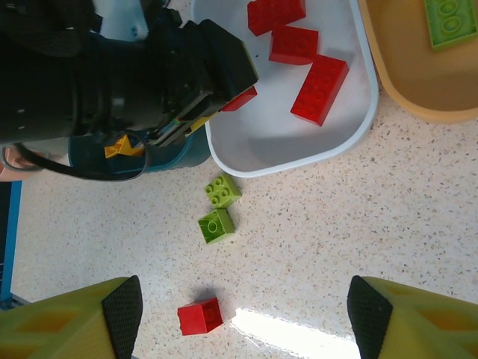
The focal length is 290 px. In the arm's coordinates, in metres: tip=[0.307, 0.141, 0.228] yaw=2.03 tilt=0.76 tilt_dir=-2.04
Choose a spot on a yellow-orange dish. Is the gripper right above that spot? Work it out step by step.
Yellow-orange dish: pixel (418, 75)
Where the gripper would land: (358, 241)
Gap right in the image ≈ 0.062 m
Gap up in the image ≈ 0.149 m
Image right, in the arm's axes = (cos(yaw), sin(yaw)) = (cos(2.03), sin(2.03)) = (-0.443, 0.896)
Image up, in the arm's axes = (-sin(yaw), cos(yaw)) = (-0.896, -0.443)
Move = gap right × image right + gap up × image up = 0.062 × (-0.443, 0.896) + 0.149 × (-0.896, -0.443) = (-0.161, -0.010) m
Target = tip + move = (0.307, 0.141) + (-0.161, -0.010) = (0.146, 0.131) m
Length of the move = √((-0.161)² + (-0.010)²) = 0.161 m
Lined up (within 0.02 m)? 0.161 ≥ 0.02, so no
